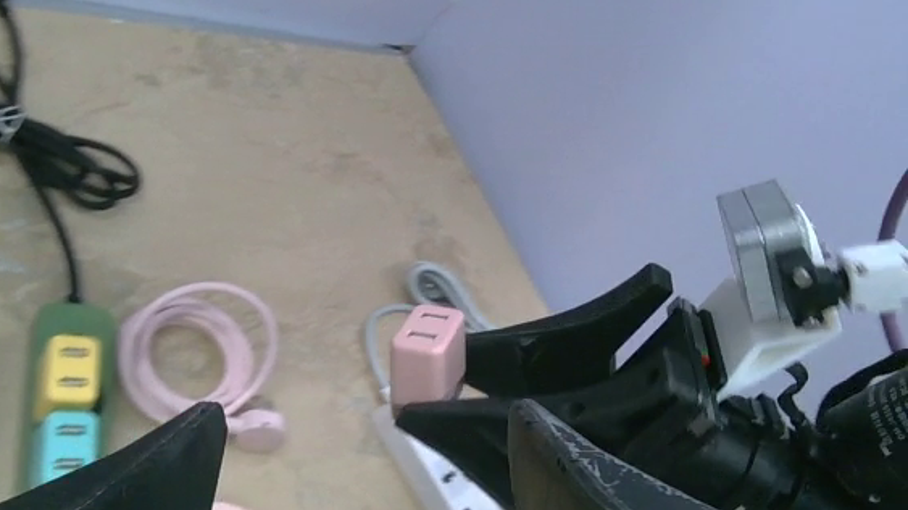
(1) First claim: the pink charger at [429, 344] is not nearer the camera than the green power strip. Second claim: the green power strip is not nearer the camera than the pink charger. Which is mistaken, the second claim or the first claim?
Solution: the first claim
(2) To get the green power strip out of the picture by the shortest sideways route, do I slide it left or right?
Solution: left
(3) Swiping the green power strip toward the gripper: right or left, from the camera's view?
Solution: right
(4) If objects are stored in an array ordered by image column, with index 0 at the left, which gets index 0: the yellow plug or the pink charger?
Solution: the yellow plug
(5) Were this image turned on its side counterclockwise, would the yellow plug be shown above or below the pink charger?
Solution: below
